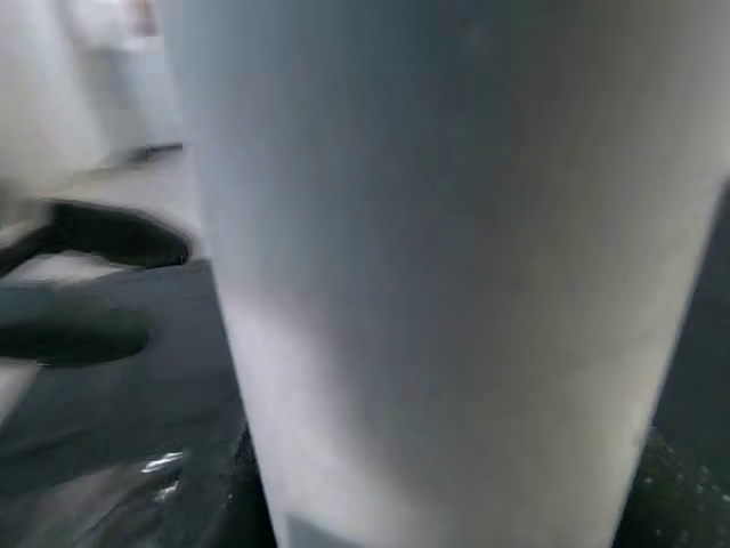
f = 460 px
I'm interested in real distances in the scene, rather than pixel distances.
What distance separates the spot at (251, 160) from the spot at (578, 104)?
30 millimetres

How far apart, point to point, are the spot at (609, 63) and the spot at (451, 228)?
19 millimetres

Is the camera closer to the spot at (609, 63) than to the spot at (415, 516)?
Yes

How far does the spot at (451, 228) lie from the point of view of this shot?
43 millimetres

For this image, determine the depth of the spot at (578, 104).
39 millimetres

